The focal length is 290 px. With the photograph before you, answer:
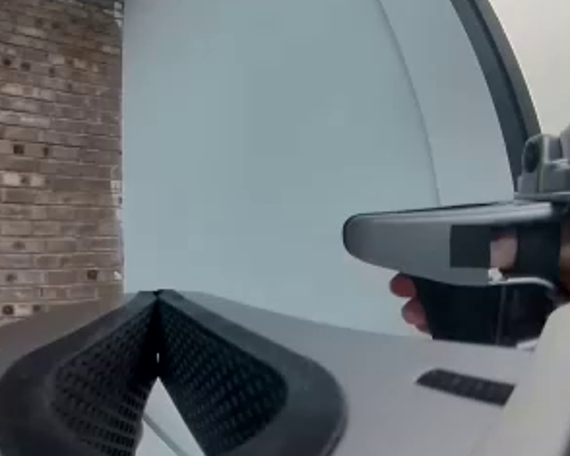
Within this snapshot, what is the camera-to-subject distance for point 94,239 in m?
0.943

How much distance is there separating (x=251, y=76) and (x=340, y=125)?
25.3 cm

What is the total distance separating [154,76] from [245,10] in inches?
18.03

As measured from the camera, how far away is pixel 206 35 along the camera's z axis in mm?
682

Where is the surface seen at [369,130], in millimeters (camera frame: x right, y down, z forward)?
(140, -146, 476)

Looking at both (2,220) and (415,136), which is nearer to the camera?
(415,136)

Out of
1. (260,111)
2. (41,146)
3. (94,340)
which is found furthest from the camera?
(41,146)

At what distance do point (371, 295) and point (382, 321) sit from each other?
4.2 centimetres

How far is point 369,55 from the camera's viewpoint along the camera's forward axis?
453mm

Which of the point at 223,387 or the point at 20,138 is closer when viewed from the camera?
the point at 223,387

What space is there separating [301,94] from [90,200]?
86.4cm

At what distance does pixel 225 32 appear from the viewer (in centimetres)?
63.8

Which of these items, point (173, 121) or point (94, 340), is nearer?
point (94, 340)

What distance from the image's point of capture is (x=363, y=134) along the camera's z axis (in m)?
0.482

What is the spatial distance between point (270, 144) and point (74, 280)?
0.855m

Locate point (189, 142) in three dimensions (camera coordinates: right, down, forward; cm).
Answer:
(-25.3, -23.2, 75.4)

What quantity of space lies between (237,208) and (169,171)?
11.90 inches

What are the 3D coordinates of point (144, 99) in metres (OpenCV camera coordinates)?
(-0.487, -0.462, 0.905)

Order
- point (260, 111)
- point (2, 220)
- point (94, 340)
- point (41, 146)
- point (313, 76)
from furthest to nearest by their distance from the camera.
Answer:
point (41, 146), point (2, 220), point (260, 111), point (313, 76), point (94, 340)

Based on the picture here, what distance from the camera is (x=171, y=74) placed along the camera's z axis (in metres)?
0.793

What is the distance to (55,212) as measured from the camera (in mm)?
819

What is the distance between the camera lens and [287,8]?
20.79 inches

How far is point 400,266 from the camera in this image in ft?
0.485
